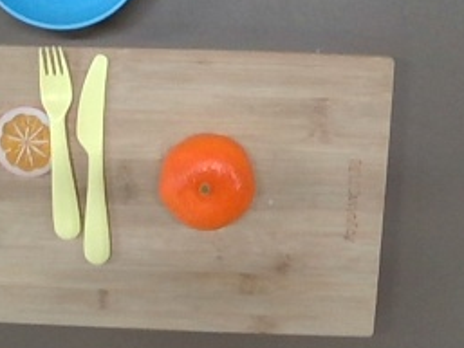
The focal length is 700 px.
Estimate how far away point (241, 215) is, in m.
0.54
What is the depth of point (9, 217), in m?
0.59
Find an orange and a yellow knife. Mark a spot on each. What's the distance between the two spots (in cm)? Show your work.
Orange: at (208, 175), depth ≈ 51.9 cm
Yellow knife: at (92, 100), depth ≈ 56.5 cm
Gap in the image plane ≈ 11.0 cm
Depth gap = 56.5 - 51.9 = 4.6 cm
Total distance = sqrt(gap in the image plane^2 + depth gap^2) = sqrt(11.0^2 + 4.6^2) = 11.9 cm
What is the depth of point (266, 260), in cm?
58.8
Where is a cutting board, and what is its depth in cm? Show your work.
Position in the image: (293, 269)
Opposite edges: (182, 328), (192, 51)
Apparent size = sqrt((192 - 182)^2 + (328 - 51)^2) = 277 px
Actual size ≈ 23.6 cm
Distance = focal length * actual size / apparent size = 700 * 23.6 / 277 = 59.6 cm
